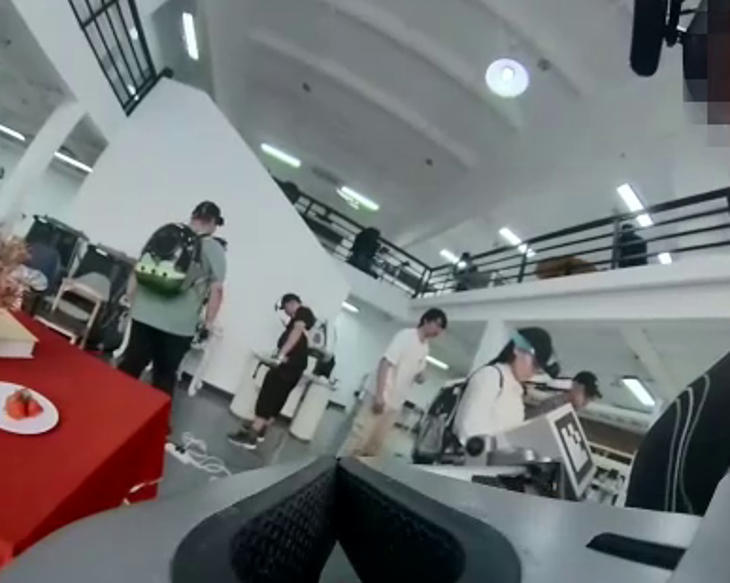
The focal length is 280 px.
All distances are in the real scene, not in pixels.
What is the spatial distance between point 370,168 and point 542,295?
4279 mm

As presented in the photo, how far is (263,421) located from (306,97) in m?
5.48

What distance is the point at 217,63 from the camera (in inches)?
162.86

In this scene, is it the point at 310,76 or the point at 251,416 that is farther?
the point at 310,76

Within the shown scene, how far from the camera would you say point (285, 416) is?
3.27 metres

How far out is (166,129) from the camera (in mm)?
3064

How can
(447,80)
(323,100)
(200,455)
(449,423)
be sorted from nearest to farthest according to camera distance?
1. (449,423)
2. (200,455)
3. (447,80)
4. (323,100)

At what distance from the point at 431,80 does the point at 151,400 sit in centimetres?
534.9

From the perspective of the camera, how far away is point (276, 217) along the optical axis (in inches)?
137.69

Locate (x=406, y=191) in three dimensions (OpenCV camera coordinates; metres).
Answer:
(0.914, -2.165, 6.083)

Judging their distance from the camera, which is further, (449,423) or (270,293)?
(270,293)

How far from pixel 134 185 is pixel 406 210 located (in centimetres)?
517.2

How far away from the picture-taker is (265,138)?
5.54 meters

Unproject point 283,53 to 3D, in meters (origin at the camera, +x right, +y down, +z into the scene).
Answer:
(-1.250, -4.087, 4.010)

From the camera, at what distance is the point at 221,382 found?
2896 mm

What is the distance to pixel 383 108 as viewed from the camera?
15.315 feet

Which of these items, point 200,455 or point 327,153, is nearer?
point 200,455

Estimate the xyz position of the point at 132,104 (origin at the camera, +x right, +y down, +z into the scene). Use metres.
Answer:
(-3.163, -2.762, 2.908)

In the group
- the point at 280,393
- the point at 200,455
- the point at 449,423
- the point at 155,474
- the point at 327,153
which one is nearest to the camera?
the point at 155,474

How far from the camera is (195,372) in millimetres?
2789

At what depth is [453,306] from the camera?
4470mm

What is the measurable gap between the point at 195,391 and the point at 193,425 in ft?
2.90

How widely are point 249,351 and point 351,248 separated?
10.043 feet
